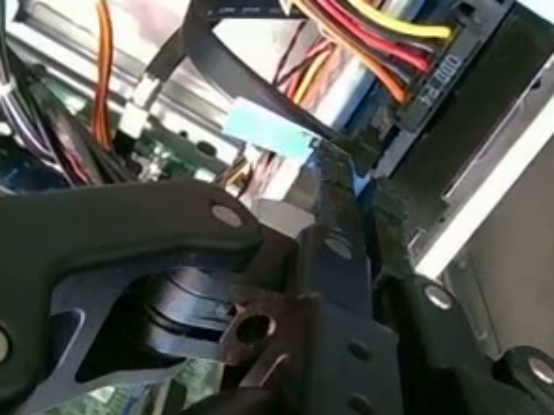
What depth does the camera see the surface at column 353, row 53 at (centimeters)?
16 centimeters.
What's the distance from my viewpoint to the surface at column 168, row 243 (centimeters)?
10 centimeters.
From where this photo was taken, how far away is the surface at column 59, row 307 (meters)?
0.09 meters.
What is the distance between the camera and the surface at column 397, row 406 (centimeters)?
8 centimeters.
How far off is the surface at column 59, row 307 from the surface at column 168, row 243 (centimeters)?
2 centimeters.
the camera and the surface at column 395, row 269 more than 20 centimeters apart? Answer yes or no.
No.
